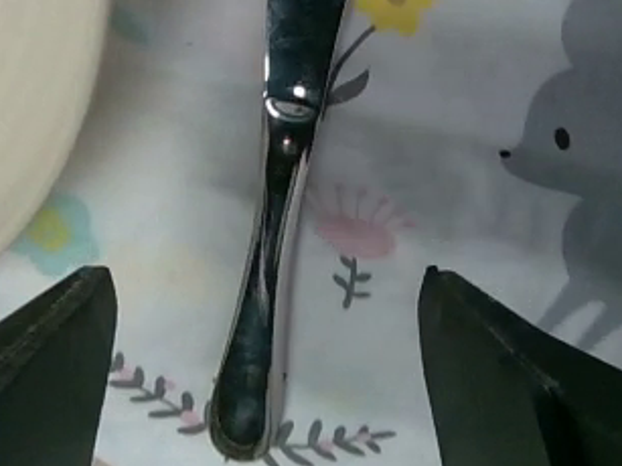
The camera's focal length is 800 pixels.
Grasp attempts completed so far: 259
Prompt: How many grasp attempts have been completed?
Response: 259 grasp attempts have been completed so far.

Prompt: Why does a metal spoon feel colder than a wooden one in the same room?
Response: Metal conducts heat away from your hand faster than wood does.

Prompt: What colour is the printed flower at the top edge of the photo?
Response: Yellow.

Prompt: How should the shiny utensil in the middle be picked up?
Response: Grip it firmly by the rounded handle, since the smooth surface could slip.

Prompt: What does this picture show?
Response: A shiny metal piece of cutlery, which looks like a knife, lies on a pale surface printed with flowers, leaves and an animal, with part of a pale round-edged object at the left and dark gripper fingers at the bottom.

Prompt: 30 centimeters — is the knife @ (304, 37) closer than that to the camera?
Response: yes

